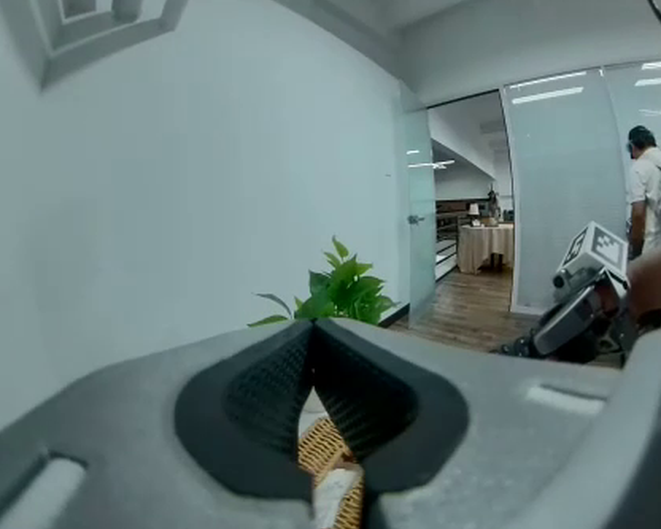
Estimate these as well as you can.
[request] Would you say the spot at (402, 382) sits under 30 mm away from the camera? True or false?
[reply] false
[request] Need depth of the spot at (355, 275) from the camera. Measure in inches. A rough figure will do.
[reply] About 18 in from the camera.
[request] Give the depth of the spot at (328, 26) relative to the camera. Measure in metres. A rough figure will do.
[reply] Maybe 1.45 m.
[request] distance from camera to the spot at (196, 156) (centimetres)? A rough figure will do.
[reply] Somewhere near 90 cm.
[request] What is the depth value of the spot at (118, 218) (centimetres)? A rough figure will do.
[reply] It's about 73 cm away.
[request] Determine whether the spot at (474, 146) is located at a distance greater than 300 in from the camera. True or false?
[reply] false
